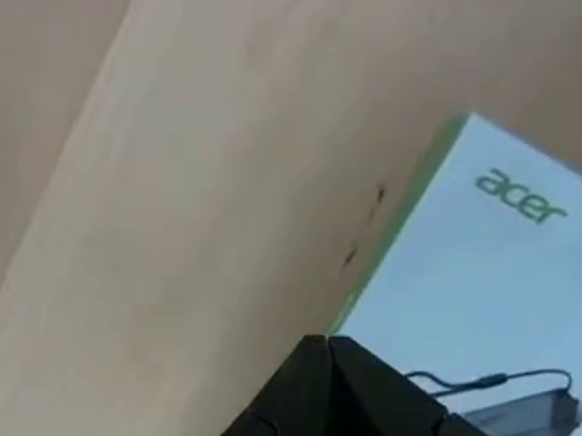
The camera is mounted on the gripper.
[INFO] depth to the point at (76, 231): 14.0 cm.
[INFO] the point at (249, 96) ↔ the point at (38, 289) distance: 7.0 cm.
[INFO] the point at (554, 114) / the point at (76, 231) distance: 11.6 cm.
